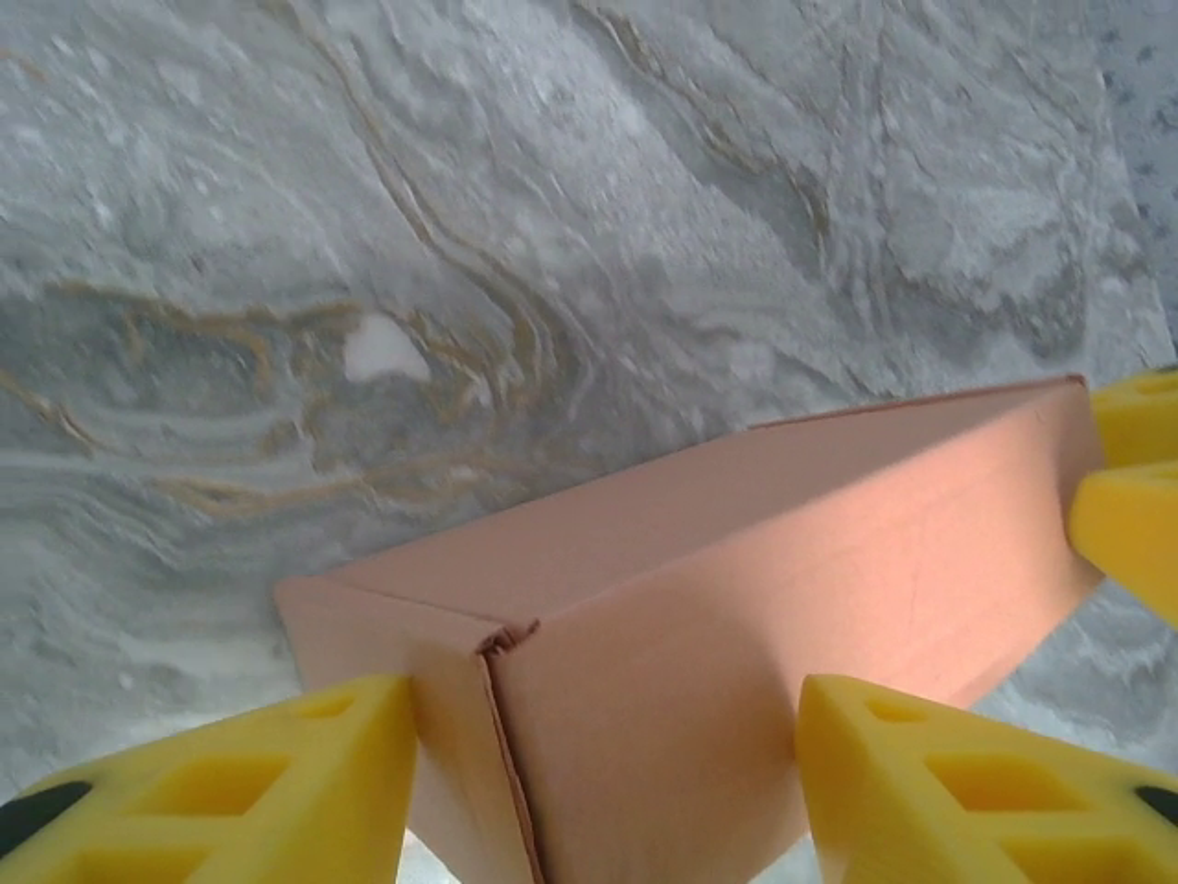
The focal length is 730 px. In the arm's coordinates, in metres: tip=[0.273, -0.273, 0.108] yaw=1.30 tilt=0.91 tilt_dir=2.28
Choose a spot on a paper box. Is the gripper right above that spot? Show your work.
Paper box: pixel (773, 571)
Where the gripper would land: (608, 715)
Gap right in the picture ≈ 0.017 m
Gap up in the picture ≈ 0.018 m
Picture right, in the arm's axes = (cos(yaw), sin(yaw)) = (cos(1.30), sin(1.30)) = (0.267, 0.964)
Picture up, in the arm's axes = (-sin(yaw), cos(yaw)) = (-0.964, 0.267)
Move = gap right × picture right + gap up × picture up = 0.017 × (0.267, 0.964) + 0.018 × (-0.964, 0.267) = (-0.013, 0.021) m
Goal = tip + move = (0.273, -0.273) + (-0.013, 0.021) = (0.260, -0.252) m
Distance to move = √((-0.013)² + 0.021²) = 0.025 m
Lined up (within 0.02 m)? 0.025 ≥ 0.02, so no
